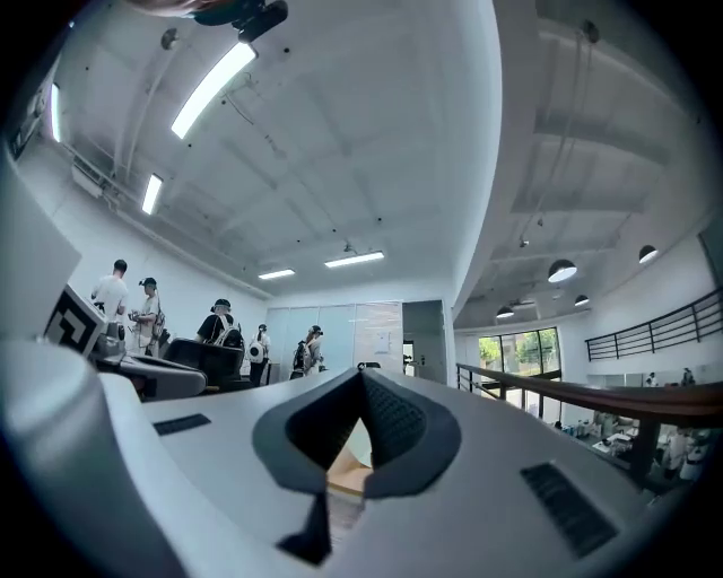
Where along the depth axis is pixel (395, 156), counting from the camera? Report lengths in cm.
Approximately 208.7 centimetres.
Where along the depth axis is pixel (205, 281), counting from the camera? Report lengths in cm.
Approximately 356.2 centimetres.
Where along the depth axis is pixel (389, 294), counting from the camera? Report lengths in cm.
Approximately 389.0 centimetres.
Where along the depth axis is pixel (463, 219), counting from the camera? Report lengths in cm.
Approximately 178.4 centimetres.
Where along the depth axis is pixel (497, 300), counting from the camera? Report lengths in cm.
Approximately 503.5 centimetres.
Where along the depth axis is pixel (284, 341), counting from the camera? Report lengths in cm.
Approximately 433.7 centimetres.
